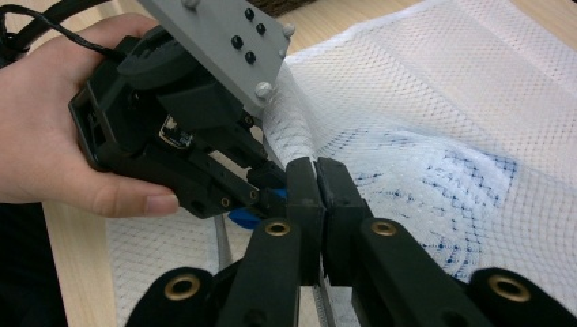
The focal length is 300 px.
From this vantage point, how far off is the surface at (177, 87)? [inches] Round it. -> about 4 in
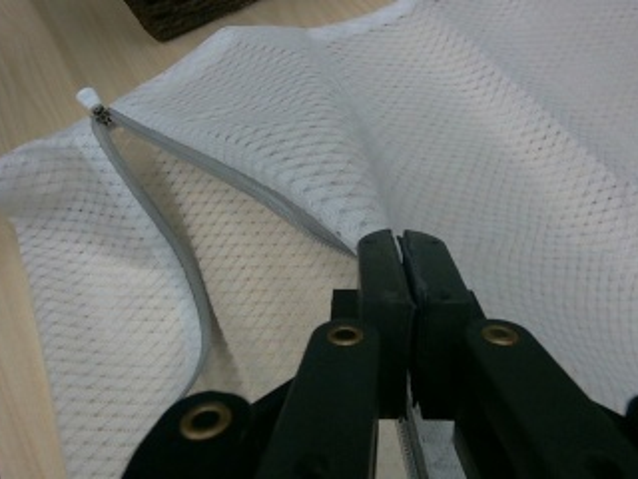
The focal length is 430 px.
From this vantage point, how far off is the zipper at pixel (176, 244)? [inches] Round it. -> about 9 in
